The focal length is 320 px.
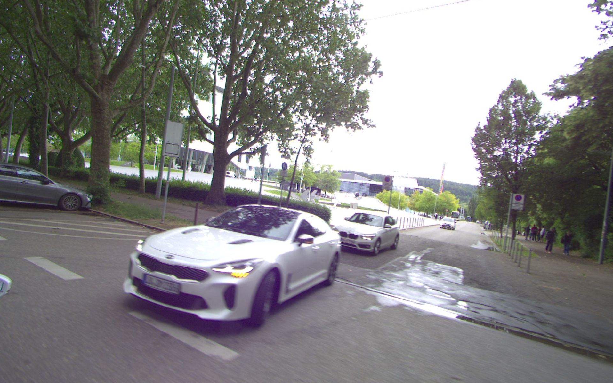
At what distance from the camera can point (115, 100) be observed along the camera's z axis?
35887mm

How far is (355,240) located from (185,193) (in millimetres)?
16404

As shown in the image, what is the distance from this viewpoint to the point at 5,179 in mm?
10515

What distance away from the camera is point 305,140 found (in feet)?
57.9

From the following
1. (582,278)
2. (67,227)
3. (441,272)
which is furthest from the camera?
(582,278)

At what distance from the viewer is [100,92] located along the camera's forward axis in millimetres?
14019

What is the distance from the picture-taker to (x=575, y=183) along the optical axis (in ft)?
71.5

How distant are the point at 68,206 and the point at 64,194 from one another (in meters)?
0.46

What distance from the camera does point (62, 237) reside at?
7122 millimetres

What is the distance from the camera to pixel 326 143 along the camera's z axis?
19521 mm

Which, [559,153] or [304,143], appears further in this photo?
[559,153]

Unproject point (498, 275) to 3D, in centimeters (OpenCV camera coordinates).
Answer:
(632, 267, 1026)

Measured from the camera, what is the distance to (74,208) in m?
12.1

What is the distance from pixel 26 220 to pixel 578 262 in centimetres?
2377

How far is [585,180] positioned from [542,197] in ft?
8.59

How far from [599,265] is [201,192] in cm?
2388

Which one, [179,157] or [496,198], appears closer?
[179,157]

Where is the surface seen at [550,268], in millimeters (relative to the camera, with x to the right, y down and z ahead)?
(10467, 3180, 13400)

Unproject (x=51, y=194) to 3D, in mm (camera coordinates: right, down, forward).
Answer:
(-9240, 118, 11479)

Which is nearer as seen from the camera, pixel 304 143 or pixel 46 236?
pixel 46 236

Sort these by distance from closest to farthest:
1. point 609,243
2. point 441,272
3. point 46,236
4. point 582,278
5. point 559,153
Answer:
1. point 46,236
2. point 441,272
3. point 582,278
4. point 609,243
5. point 559,153

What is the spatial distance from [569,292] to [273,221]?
875 centimetres

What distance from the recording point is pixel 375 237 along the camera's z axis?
11.0 metres
